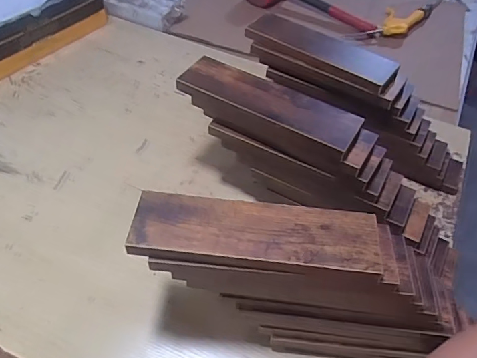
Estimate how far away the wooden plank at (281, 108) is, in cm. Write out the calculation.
Endpoints: (177, 78), (350, 146)
Real size ≈ 21.5 cm
Size in pixels = √((350 - 177)² + (146 - 78)²) = 186 px
Focal length ≈ 420 px
Distance from the camera = focal length · real size / size in pixels = 420 · 21.5 / 186 = 48.5 cm
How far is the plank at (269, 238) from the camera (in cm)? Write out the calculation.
Endpoints: (131, 222), (379, 248)
Real size ≈ 21.9 cm
Size in pixels = √((379 - 131)² + (248 - 222)²) = 249 px
Distance from the camera = focal length · real size / size in pixels = 420 · 21.9 / 249 = 36.9 cm
